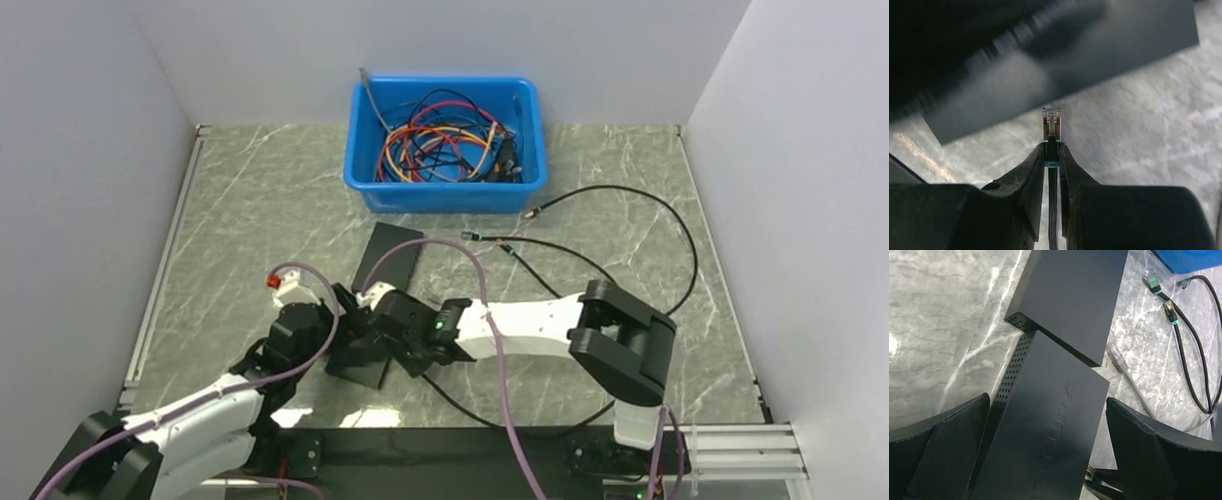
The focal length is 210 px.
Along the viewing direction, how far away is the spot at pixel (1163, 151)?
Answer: about 150 mm
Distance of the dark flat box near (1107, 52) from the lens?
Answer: about 104 mm
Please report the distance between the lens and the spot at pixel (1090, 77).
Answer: about 109 mm
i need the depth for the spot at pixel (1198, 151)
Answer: about 148 mm
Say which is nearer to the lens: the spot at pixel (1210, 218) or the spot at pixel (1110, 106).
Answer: the spot at pixel (1110, 106)
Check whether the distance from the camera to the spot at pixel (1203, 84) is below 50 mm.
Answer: nope
